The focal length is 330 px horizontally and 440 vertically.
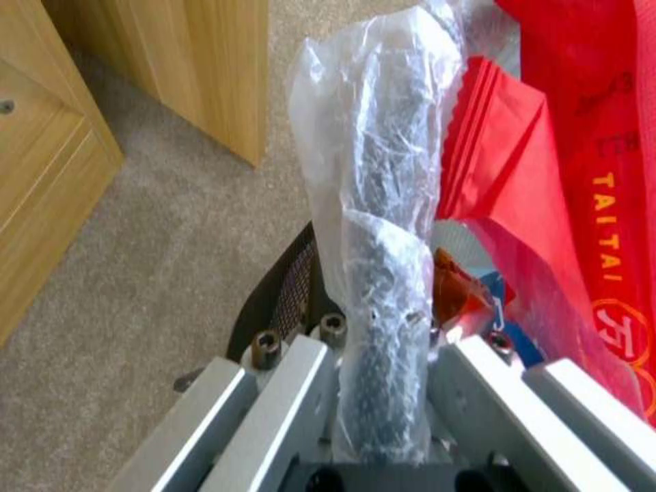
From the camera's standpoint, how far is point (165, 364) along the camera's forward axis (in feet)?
1.332

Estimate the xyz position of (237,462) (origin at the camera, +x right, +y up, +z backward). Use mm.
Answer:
(-18, -32, -65)

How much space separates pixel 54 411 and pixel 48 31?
301 mm

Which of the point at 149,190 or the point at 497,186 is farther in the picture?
the point at 149,190

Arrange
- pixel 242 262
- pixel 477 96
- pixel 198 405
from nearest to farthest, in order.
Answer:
pixel 198 405
pixel 477 96
pixel 242 262

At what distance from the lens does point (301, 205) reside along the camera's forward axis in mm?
504

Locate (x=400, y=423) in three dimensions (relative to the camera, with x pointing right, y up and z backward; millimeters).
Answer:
(20, -35, -89)

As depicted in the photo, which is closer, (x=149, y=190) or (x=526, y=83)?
(x=526, y=83)

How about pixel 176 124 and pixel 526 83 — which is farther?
pixel 176 124

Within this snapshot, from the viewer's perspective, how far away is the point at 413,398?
0.090 metres

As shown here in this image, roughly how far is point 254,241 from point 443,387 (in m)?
0.405

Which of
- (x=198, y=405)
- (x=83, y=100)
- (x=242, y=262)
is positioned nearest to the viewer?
(x=198, y=405)

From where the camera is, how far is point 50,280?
406 mm

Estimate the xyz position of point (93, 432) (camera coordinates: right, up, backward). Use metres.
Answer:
(-0.264, -0.157, -0.372)

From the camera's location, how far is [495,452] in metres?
0.075

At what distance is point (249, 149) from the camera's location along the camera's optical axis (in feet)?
1.564

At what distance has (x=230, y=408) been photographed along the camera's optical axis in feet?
0.262

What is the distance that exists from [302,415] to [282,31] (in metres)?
0.607

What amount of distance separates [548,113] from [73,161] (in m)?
0.456

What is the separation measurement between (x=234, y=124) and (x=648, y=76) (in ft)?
1.381

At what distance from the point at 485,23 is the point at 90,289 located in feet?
1.544

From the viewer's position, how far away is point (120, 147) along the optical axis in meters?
0.470

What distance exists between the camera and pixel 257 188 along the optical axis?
0.496m
